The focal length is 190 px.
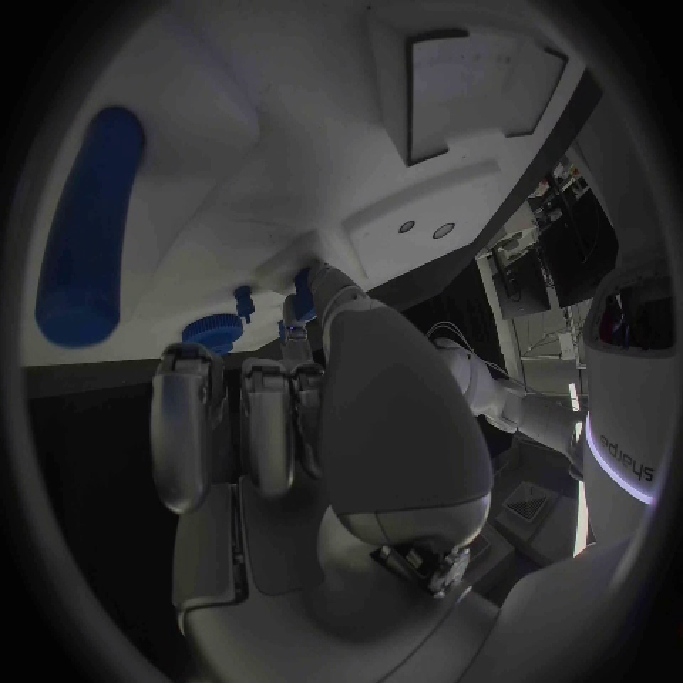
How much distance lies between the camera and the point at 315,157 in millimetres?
62

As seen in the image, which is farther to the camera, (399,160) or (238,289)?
(238,289)

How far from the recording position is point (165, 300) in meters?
0.094

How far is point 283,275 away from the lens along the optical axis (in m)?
0.127

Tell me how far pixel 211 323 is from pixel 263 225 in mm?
97

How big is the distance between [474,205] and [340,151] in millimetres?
129

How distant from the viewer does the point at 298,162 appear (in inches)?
2.43

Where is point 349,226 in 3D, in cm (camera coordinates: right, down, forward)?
(0.8, -5.7, 11.0)

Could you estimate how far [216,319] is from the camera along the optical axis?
14.6 cm

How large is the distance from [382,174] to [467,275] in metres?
1.497

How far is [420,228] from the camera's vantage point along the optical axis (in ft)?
0.427

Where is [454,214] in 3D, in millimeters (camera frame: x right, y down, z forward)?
(93, -81, 122)

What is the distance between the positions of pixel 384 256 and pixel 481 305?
138.2 cm

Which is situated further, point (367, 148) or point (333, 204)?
point (333, 204)

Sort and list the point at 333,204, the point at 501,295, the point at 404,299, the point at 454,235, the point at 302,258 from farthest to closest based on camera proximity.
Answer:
the point at 501,295 → the point at 404,299 → the point at 454,235 → the point at 302,258 → the point at 333,204

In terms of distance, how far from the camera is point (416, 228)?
12.9 centimetres

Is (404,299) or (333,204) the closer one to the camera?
(333,204)

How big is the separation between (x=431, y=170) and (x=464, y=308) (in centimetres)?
142.5

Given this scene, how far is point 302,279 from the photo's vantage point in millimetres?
133

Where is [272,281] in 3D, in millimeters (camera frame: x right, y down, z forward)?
(-45, -33, 126)

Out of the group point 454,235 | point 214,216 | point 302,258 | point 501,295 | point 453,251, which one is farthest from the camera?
point 501,295

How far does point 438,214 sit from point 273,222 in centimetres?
11.4

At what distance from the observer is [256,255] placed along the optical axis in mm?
106
